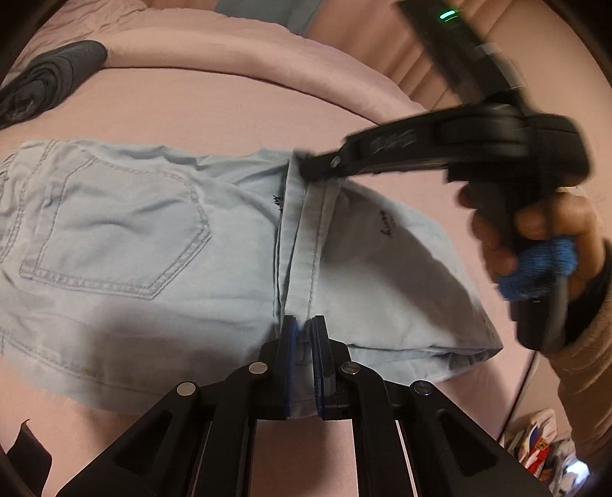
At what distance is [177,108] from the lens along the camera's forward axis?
0.233m

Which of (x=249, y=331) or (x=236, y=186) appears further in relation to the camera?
(x=236, y=186)

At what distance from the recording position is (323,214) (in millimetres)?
192

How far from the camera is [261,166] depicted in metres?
0.220

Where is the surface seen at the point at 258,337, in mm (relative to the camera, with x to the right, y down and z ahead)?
(-31, 50, 147)

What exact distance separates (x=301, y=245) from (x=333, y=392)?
12.1 cm

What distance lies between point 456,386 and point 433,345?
81mm

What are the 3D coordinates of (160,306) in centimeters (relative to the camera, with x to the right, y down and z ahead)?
(-9.1, 2.9, 12.6)

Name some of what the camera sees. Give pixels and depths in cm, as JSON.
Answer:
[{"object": "pants", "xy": [153, 245], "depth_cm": 14.5}]

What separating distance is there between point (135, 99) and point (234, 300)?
32.2cm

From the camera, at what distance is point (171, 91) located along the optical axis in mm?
254

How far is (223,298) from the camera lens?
0.149m

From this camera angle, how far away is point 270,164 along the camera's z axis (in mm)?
222

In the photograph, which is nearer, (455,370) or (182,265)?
(182,265)

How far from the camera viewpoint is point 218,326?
0.138 m

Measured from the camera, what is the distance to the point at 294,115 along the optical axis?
1.148ft

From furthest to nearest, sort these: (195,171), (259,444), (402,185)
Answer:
(402,185) > (195,171) > (259,444)

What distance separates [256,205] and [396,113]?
0.601 meters
